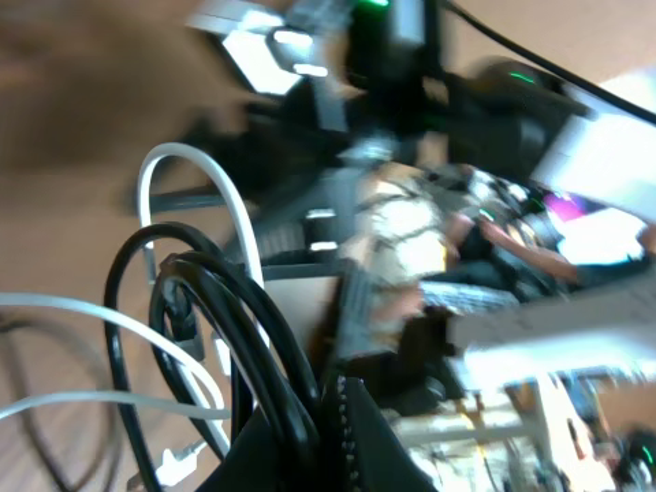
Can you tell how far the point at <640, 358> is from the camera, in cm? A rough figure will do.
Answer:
35
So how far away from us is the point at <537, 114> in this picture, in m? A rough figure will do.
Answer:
0.26
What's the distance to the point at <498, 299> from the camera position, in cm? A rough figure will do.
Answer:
187
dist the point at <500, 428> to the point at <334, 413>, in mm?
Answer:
2079
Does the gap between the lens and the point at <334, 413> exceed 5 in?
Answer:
no
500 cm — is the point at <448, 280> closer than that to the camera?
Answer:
yes
